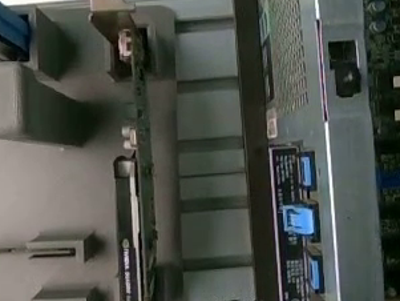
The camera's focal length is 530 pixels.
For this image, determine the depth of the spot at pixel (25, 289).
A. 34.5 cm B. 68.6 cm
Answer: A. 34.5 cm
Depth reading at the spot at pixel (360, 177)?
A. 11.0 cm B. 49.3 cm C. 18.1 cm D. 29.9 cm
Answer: C. 18.1 cm
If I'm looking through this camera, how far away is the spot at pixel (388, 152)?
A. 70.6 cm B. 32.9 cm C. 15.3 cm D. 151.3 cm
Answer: B. 32.9 cm
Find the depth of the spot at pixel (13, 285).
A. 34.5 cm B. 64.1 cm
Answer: A. 34.5 cm
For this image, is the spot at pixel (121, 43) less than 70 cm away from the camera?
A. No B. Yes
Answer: B. Yes
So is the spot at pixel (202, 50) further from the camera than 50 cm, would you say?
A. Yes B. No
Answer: B. No
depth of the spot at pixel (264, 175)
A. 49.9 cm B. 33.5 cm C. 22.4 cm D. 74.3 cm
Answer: B. 33.5 cm
